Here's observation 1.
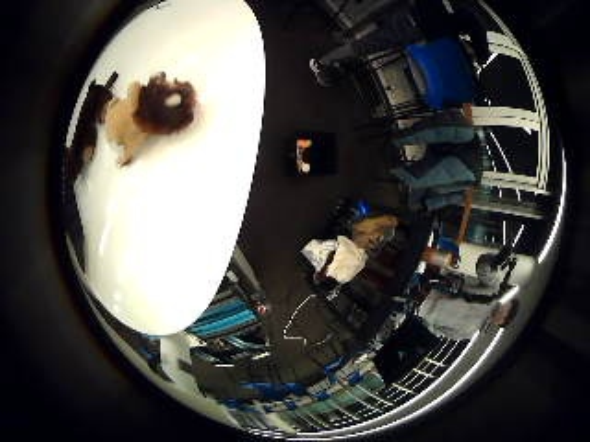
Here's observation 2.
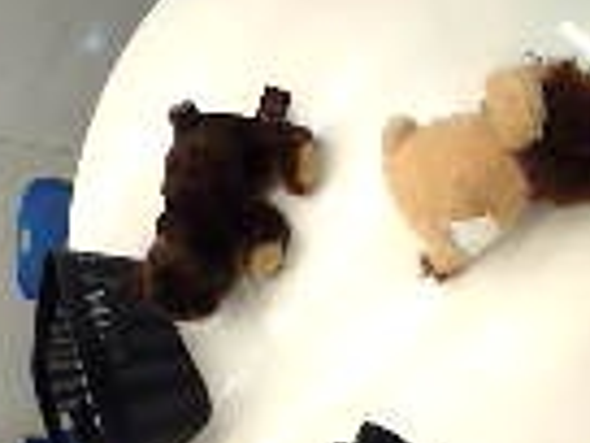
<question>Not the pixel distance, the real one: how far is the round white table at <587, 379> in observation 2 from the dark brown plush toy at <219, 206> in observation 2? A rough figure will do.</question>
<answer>The straight-line distance between the round white table at <587, 379> in observation 2 and the dark brown plush toy at <219, 206> in observation 2 is 303 mm.</answer>
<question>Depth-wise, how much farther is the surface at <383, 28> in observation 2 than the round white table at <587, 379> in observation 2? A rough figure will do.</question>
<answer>With the round white table at <587, 379> in observation 2 set to zero depth, the surface at <383, 28> in observation 2 sits at 141 mm.</answer>
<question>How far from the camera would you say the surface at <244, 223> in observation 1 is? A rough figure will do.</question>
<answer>From the lens, the surface at <244, 223> in observation 1 is about 868 mm away.</answer>
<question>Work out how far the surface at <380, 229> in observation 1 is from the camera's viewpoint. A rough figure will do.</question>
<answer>From where the picture was taken, the surface at <380, 229> in observation 1 is about 908 mm away.</answer>
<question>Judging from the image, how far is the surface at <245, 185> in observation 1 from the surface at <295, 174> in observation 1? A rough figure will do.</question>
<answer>The segment joining the surface at <245, 185> in observation 1 and the surface at <295, 174> in observation 1 has a length of 833 mm.</answer>
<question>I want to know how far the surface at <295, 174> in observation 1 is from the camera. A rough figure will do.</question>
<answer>Looking through the camera, the surface at <295, 174> in observation 1 is about 1031 mm away.</answer>
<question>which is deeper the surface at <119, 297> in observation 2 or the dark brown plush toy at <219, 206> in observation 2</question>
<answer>Of the surface at <119, 297> in observation 2 and the dark brown plush toy at <219, 206> in observation 2, the one sitting further away is the surface at <119, 297> in observation 2.</answer>
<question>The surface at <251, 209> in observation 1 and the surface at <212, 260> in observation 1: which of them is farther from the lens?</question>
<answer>Out of the surface at <251, 209> in observation 1 and the surface at <212, 260> in observation 1, the one further from the camera is the surface at <251, 209> in observation 1.</answer>
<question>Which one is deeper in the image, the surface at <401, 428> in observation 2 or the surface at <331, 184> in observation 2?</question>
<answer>When the surface at <331, 184> in observation 2 and the surface at <401, 428> in observation 2 are compared by camera distance, the farther is the surface at <331, 184> in observation 2.</answer>
